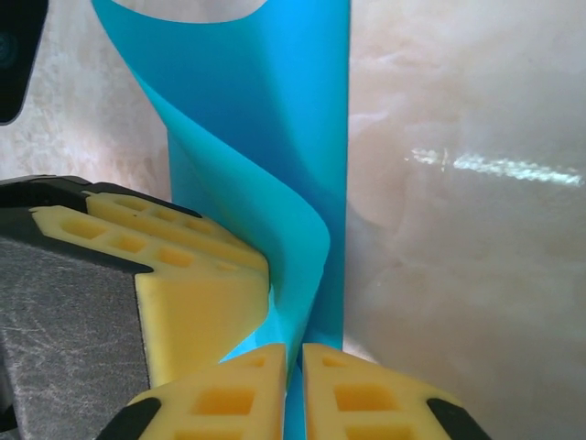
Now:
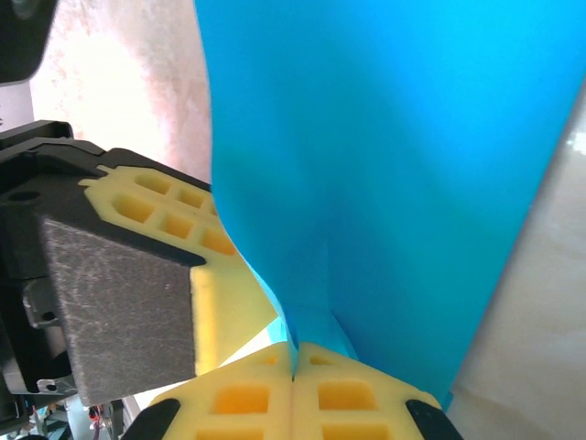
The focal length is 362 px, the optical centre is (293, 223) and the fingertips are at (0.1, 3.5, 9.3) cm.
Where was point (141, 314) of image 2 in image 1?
[86, 335]
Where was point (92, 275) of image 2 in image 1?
[31, 293]
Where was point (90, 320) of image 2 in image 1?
[32, 348]
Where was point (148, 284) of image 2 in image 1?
[92, 298]
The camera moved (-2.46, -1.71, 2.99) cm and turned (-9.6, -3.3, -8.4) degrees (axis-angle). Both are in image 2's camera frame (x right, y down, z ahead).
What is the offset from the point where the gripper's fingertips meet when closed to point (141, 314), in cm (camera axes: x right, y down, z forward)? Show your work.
Match in image 1: (86, 335)
Lens distortion: small
Corrected for the turn = (86, 335) rotated by (9.6, 3.3, 8.4) degrees = (109, 241)
Disparity in y = 241 - 314 = -73 px
Pixels from centre = 241 - 223 = 18 px
Depth = (focal length * move down - pixels from centre * move ahead) / disparity = (362 * (-1.71) - 18 * 2.99) / (-73) = (-619.02 - 53.82) / (-73) = -672.84 / (-73) = 9.2 cm
Right of the camera = (x - centre x) * depth / focal length = (141 - 293) * 9.2 / 362 = -3.9 cm
Down from the camera = (y - centre y) * depth / focal length = (314 - 223) * 9.2 / 362 = 2.3 cm
From the fingertips = (right, down, depth) - fingertips = (-3.9, 2.3, 9.2) - (0.1, 3.5, 9.3) = (-4.0, -1.2, -0.1) cm
Would closing now pinch that exact spot? maybe
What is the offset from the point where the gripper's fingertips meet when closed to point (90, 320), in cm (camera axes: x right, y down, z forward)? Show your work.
Match in image 1: (32, 348)
Lens distortion: small
Corrected for the turn = (32, 348) rotated by (9.6, 3.3, 8.4) degrees = (60, 245)
Disparity in y = 245 - 320 = -75 px
Pixels from centre = 245 - 223 = 22 px
Depth = (focal length * move down - pixels from centre * move ahead) / disparity = (362 * (-1.71) - 22 * 2.99) / (-75) = (-619.02 - 65.78) / (-75) = -684.8 / (-75) = 9.1 cm
Right of the camera = (x - centre x) * depth / focal length = (90 - 293) * 9.1 / 362 = -5.1 cm
Down from the camera = (y - centre y) * depth / focal length = (320 - 223) * 9.1 / 362 = 2.4 cm
From the fingertips = (right, down, depth) - fingertips = (-5.1, 2.4, 9.1) - (0.1, 3.5, 9.3) = (-5.2, -1.1, -0.2) cm
Would closing now pinch that exact spot? no
